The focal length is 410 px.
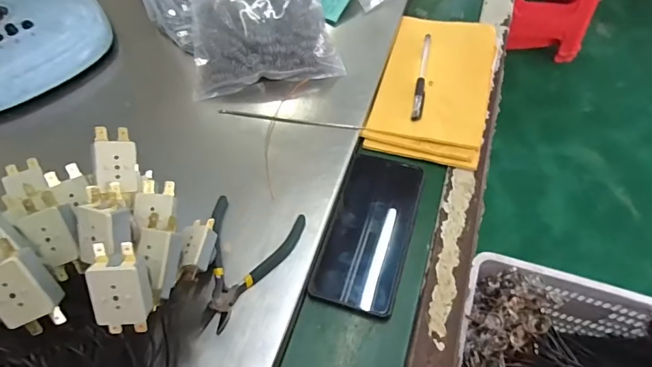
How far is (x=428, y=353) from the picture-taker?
350mm

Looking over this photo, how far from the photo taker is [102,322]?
23.7 cm

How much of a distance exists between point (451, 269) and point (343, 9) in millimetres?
373

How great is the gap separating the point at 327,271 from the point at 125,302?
0.188 metres

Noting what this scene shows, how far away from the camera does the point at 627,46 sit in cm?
172.2

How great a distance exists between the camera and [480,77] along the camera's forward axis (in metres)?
0.505

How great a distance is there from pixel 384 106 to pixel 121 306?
355 mm

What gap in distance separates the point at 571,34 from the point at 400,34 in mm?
1344

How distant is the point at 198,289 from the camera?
14.59 inches

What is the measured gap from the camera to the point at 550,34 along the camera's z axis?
1.570 m

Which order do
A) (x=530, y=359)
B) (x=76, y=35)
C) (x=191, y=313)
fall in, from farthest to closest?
(x=530, y=359) → (x=76, y=35) → (x=191, y=313)

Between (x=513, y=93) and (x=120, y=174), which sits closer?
(x=120, y=174)

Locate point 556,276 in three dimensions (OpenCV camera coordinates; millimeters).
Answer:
(467, 188, 837)

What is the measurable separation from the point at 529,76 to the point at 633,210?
0.596 m

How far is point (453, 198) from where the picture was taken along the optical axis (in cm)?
42.8

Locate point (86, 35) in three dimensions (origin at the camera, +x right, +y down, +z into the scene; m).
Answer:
(-0.310, -0.191, 0.536)

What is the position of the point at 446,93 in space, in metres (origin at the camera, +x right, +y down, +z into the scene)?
(0.145, -0.109, 0.497)

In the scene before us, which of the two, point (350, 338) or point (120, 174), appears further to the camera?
point (350, 338)

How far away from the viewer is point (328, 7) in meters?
0.563

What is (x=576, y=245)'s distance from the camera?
1195 mm

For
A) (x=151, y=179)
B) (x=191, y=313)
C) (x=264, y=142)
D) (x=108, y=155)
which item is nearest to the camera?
(x=108, y=155)

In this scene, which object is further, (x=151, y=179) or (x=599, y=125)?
(x=599, y=125)

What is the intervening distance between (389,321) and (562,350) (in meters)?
0.486
